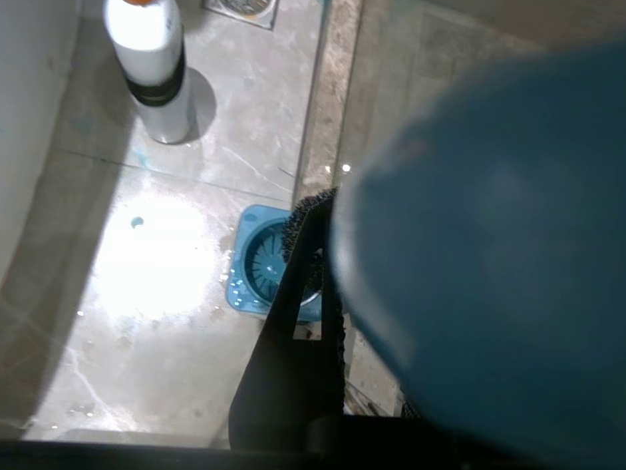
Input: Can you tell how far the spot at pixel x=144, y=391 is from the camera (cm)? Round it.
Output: Around 52 cm.
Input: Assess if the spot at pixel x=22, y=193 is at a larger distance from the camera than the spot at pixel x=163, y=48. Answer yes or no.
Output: Yes
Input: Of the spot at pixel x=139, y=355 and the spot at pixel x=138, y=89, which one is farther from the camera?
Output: The spot at pixel x=139, y=355 is farther.
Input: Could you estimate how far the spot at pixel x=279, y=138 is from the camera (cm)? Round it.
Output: Around 59 cm.
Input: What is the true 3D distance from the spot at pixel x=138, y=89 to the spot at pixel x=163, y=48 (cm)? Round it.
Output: 7 cm or so.
